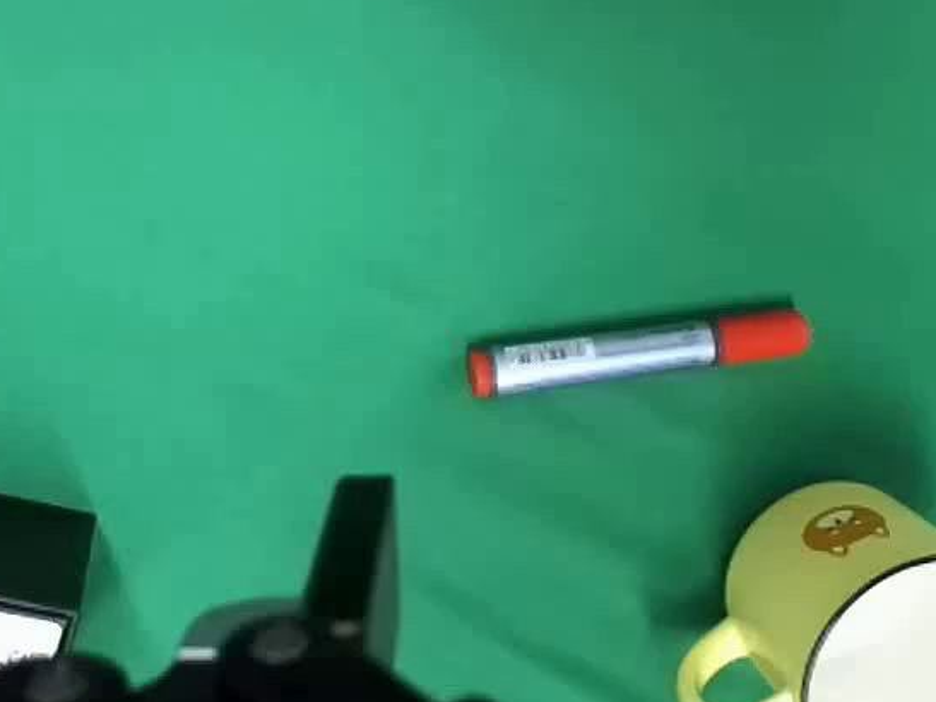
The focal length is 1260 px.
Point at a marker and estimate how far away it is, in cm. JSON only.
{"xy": [769, 333], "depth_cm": 46.4}
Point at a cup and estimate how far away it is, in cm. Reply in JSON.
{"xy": [883, 624], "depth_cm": 44.0}
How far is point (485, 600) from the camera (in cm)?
48.8
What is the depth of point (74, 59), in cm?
39.2
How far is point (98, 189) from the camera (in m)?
0.406
